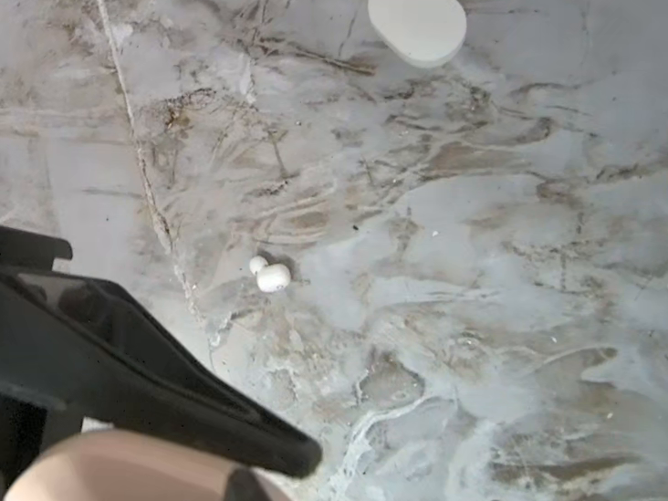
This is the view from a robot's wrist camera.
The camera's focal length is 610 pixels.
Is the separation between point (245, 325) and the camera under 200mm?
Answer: Nope
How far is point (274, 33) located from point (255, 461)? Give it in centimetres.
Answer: About 34.6cm
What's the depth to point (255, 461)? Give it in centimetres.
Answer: About 12.8cm
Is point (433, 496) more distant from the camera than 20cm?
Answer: Yep
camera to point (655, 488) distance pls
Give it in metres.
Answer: About 0.398m
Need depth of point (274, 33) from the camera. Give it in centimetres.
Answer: About 42.3cm
